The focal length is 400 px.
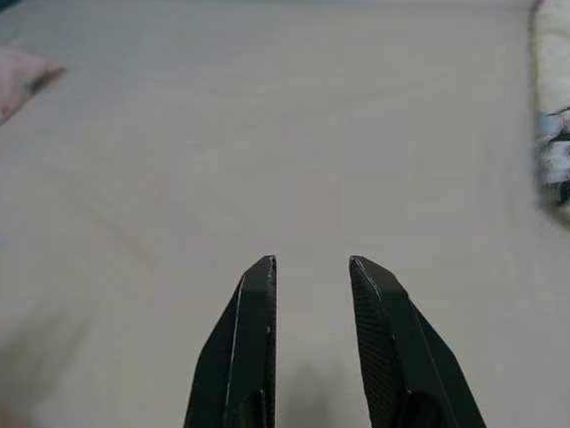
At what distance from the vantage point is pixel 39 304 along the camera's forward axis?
17.88 inches

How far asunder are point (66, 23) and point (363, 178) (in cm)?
85.5

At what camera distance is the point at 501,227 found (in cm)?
44.1

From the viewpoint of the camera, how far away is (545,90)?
0.537 metres

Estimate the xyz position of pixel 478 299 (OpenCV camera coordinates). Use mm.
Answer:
(188, 83, 395)

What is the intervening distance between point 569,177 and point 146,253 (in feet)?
1.526

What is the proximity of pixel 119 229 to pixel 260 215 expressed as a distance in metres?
0.180

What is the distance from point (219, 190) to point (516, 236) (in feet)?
1.157

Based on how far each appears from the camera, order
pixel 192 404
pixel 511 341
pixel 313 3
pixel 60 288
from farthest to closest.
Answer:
pixel 313 3
pixel 60 288
pixel 511 341
pixel 192 404

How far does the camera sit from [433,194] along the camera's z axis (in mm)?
485

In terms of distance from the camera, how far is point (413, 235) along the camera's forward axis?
451mm

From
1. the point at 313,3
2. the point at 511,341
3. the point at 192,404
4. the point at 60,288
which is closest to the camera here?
the point at 192,404

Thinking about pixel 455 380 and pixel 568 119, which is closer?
pixel 455 380

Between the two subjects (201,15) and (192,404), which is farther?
(201,15)

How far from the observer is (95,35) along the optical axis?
0.889 metres

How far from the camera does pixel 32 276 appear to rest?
0.480 metres

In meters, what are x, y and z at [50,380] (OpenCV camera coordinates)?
(-0.235, 0.167, 0.401)

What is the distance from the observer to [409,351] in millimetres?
73

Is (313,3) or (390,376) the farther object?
(313,3)

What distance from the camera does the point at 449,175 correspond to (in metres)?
0.501

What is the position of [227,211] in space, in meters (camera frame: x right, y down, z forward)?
(-0.072, -0.004, 0.510)

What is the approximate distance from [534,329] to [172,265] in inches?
14.70

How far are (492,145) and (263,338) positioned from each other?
535mm
